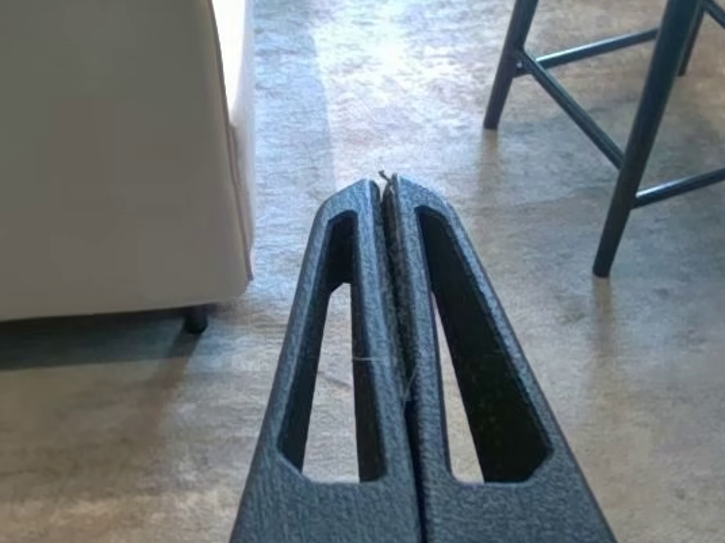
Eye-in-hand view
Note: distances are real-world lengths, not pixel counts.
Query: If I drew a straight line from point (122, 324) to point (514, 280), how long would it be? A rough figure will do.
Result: 23 inches.
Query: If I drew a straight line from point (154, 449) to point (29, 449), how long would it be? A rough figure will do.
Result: 7 inches.
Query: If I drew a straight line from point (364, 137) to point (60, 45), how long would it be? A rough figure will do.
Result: 31 inches.
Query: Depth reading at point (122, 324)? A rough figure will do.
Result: 50 inches.
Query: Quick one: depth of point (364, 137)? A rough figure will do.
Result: 60 inches.
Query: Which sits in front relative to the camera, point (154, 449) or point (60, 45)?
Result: Point (60, 45).
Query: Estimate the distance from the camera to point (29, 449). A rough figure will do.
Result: 45 inches.
